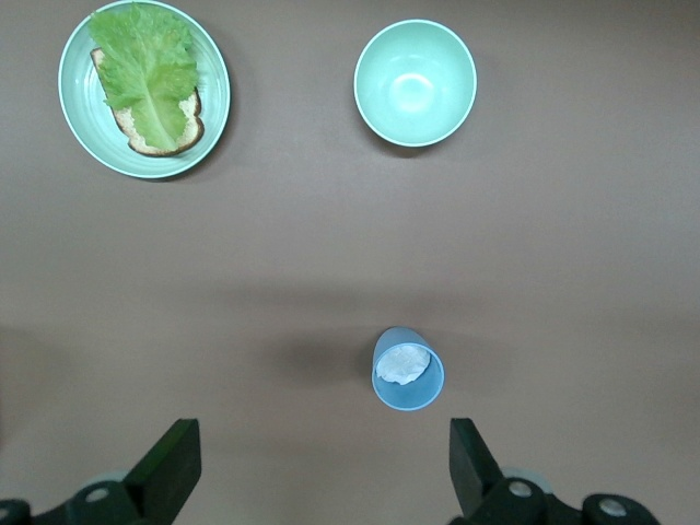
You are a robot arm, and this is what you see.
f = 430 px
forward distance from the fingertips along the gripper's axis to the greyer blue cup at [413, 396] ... 13.3 inches
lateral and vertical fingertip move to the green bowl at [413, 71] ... Right: 3.2 inches, then up: 10.3 inches
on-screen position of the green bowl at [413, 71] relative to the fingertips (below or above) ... Above
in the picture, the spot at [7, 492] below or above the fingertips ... Below
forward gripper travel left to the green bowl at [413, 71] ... 14.0 inches
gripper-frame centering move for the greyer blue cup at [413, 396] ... Right: 3.3 inches, then down: 4.9 inches
